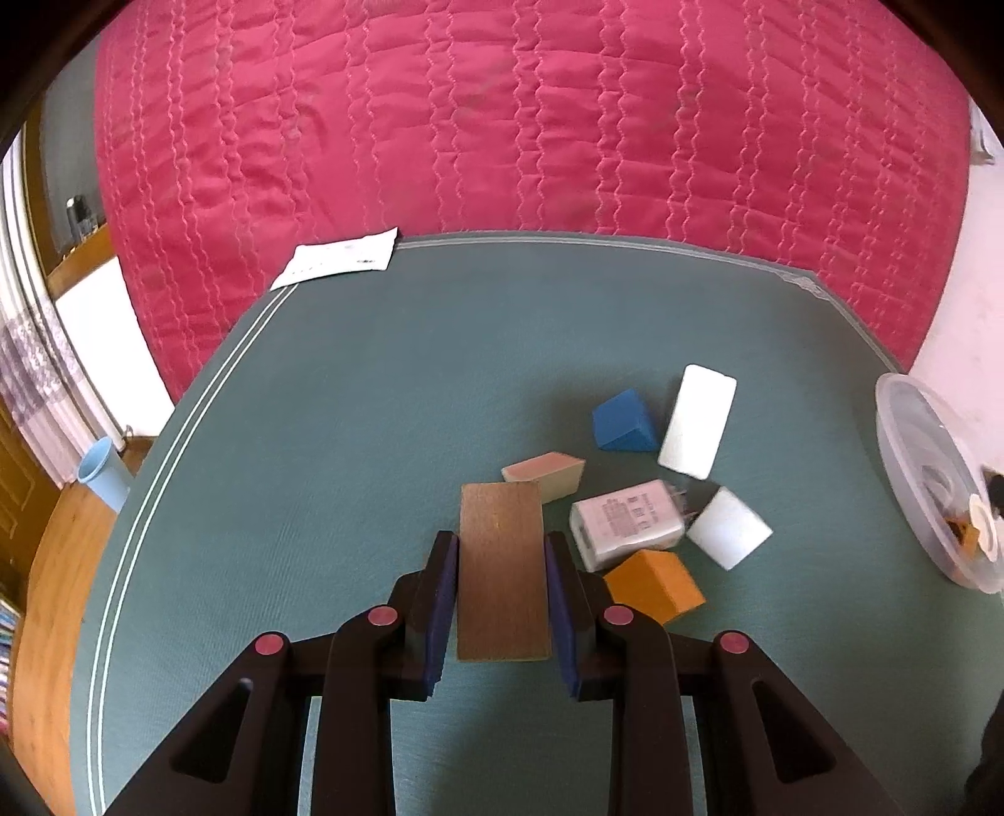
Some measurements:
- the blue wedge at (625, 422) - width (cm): 3
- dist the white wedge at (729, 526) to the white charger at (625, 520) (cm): 5
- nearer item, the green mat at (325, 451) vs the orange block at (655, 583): orange block
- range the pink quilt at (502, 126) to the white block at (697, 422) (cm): 40
